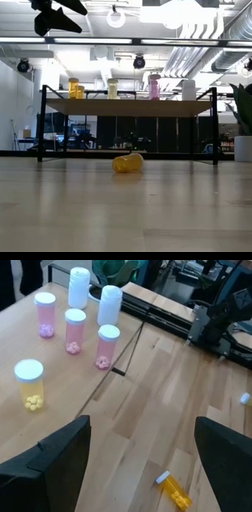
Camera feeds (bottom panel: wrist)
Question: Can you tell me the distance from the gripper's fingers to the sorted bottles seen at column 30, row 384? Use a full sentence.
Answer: The gap from the gripper tips to the sorted bottles seen at column 30, row 384 is around 15.5 centimeters.

